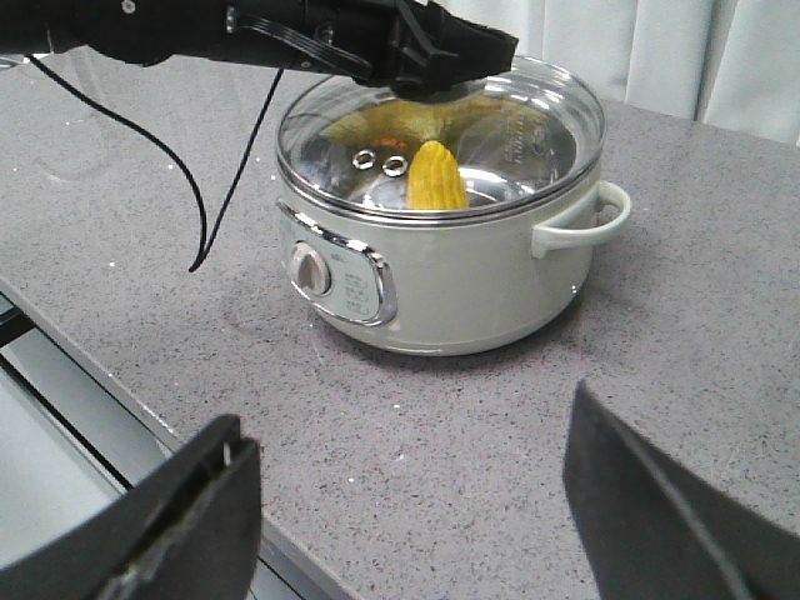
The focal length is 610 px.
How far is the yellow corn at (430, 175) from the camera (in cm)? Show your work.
True size ≈ 4.2 cm
Edge pixels: (409, 175), (460, 175)
Size in pixels = 460 − 409 = 51 px
Distance from the camera = focal length × true size / size in pixels = 610 × 4.2 / 51 = 50.2 cm
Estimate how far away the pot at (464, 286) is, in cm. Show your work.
True size ≈ 23.4 cm
Edge pixels: (280, 228), (626, 191)
Size in pixels = √((626 − 280)² + (228 − 191)²) = 348 px
Distance from the camera = focal length × true size / size in pixels = 610 × 23.4 / 348 = 41.0 cm
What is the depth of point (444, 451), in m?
0.40
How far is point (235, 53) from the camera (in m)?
0.34
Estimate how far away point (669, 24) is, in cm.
66.5
